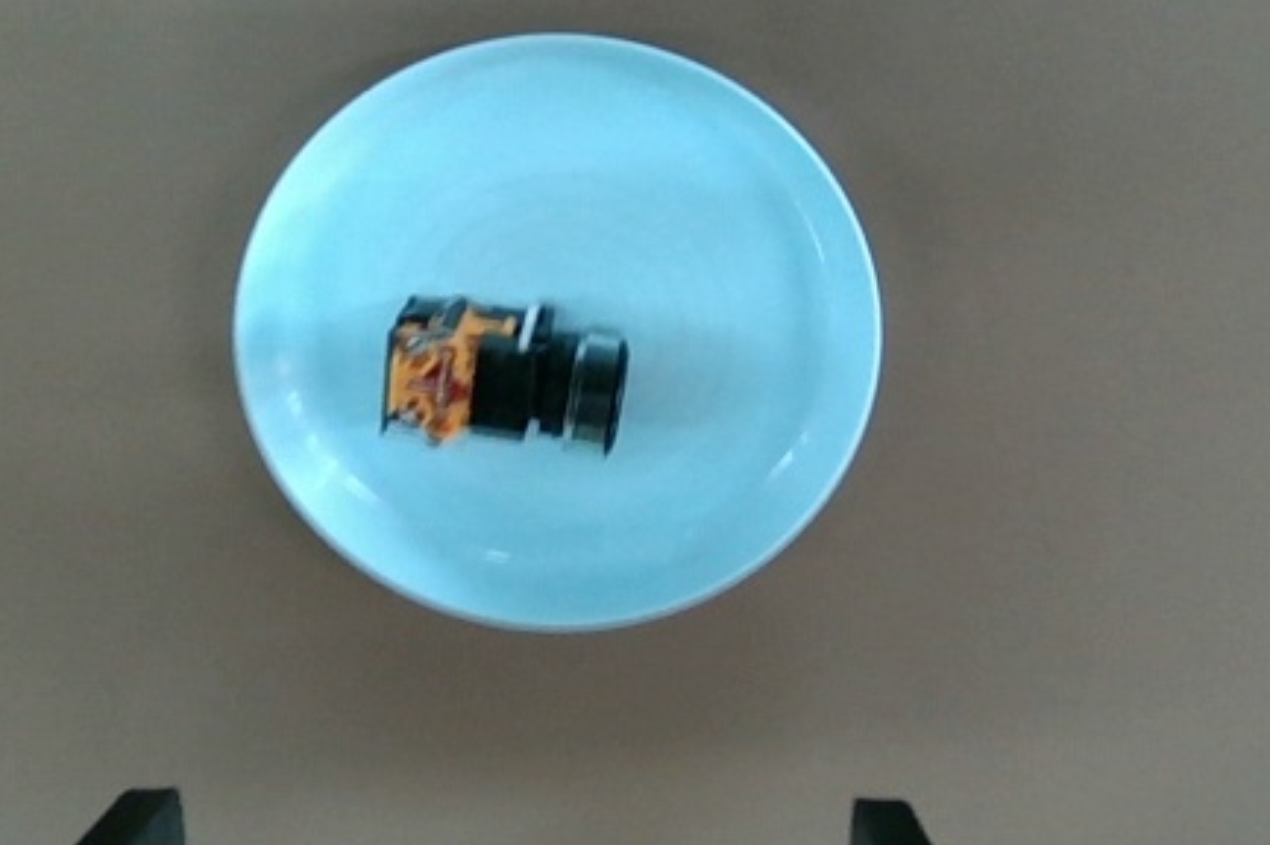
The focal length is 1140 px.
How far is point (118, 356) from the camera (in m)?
0.340
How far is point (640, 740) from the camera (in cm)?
40.9
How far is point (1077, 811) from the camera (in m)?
0.428
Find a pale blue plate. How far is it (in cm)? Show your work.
Location: (591, 174)
Edge pixels: (236, 333), (878, 333)
Size in pixels = 878 - 236 = 642 px
True size ≈ 18.2 cm
Depth = focal length * true size / size in pixels = 1140 * 18.2 / 642 = 32.3 cm
